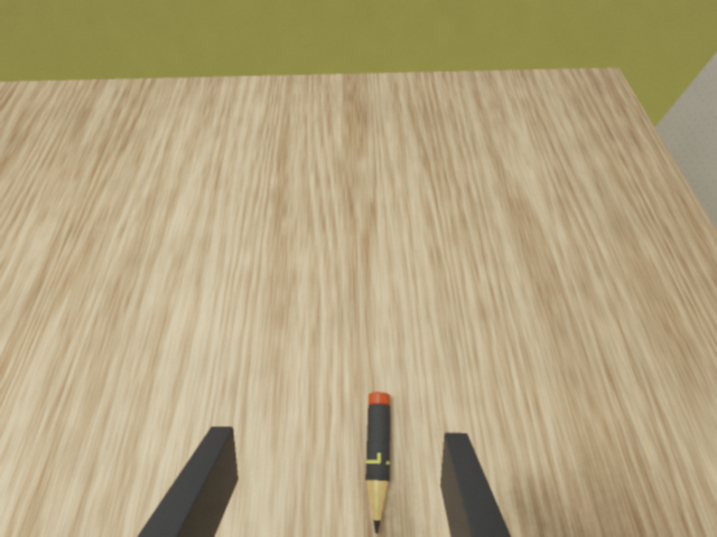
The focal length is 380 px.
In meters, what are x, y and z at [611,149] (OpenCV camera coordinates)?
(0.309, -0.146, 0.466)

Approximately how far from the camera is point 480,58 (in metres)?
2.026

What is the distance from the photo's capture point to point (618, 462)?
29.7 cm

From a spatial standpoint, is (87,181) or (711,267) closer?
(711,267)

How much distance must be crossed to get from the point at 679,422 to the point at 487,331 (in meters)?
0.163

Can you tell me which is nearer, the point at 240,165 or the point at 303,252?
the point at 303,252

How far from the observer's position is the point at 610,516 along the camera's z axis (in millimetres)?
280

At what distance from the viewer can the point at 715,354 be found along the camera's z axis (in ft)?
1.113

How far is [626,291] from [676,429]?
0.408 ft

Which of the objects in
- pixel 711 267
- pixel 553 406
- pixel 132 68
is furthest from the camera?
pixel 132 68

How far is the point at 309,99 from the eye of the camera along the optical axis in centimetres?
51.6

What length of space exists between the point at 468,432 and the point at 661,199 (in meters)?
0.347

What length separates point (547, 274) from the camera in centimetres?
38.0

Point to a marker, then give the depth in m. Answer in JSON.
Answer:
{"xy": [378, 452], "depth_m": 0.285}

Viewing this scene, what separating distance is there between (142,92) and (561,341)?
0.599 metres

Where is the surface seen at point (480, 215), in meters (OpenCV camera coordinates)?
(0.133, -0.058, 0.417)

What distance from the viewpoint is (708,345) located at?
0.343 meters

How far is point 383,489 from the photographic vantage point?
277 mm
